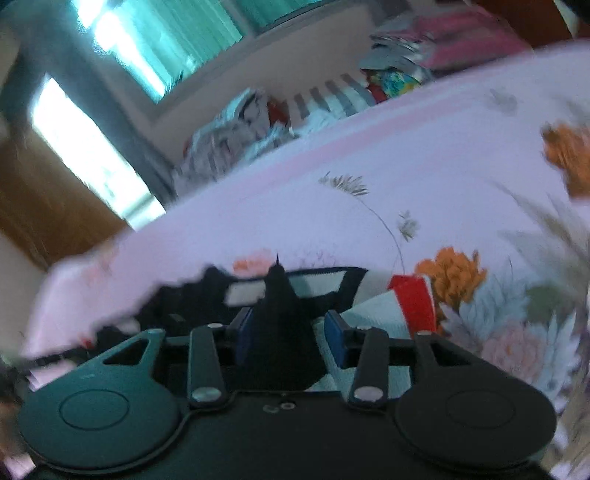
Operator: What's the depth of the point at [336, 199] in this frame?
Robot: about 10.3 inches
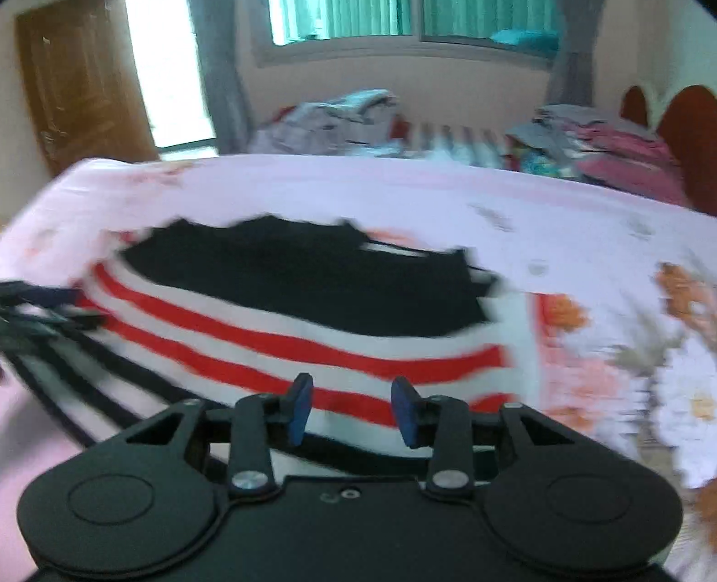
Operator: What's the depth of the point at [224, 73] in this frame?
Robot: about 58.6 inches
